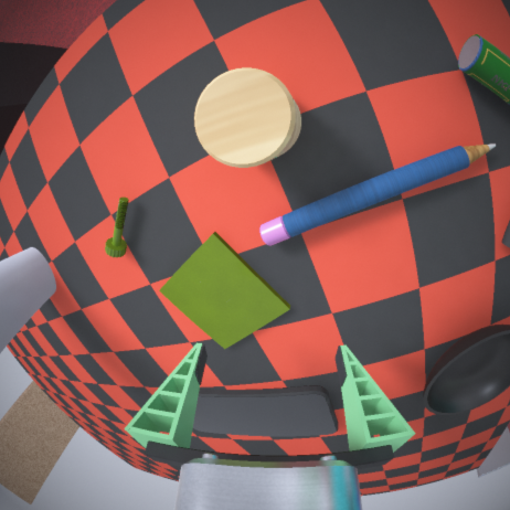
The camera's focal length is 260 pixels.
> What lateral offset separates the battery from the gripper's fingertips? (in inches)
3.9 in right.
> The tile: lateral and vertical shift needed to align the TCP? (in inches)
Approximately 1.1 in left and 0.0 in up.
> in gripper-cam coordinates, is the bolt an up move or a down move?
Shift up, then it points at the bolt.
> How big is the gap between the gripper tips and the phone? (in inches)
The fingertips are 4.7 in from the phone.
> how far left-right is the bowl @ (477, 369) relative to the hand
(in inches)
6.4 in right.
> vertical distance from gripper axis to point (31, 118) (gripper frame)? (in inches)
That's 5.0 in up, gripper frame.
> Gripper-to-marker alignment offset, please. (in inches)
Jog 1.7 in right and 2.6 in up.
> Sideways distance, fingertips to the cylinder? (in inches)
Close to 0.3 in left.
